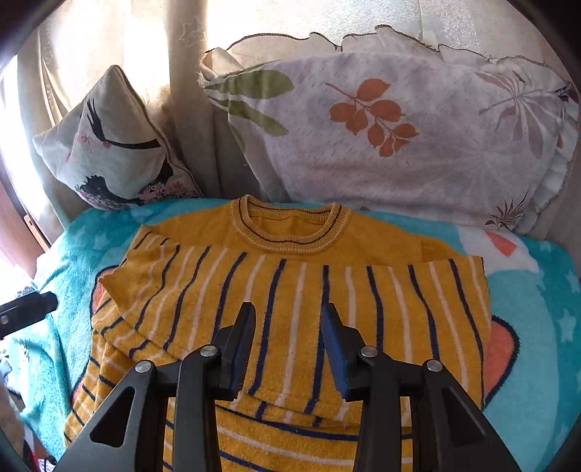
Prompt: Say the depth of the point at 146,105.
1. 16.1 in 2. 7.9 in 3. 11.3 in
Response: 2

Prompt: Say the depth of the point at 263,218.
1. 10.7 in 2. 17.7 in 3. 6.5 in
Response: 1

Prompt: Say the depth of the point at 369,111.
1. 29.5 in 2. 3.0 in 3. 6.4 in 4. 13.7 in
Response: 3

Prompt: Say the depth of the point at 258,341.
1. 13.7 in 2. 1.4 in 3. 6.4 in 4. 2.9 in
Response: 3

